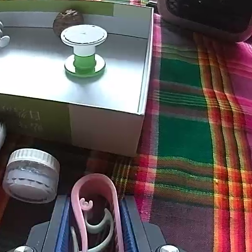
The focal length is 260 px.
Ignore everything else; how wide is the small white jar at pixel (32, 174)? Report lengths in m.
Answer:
about 0.026 m
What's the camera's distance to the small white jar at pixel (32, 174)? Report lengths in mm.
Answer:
about 115 mm
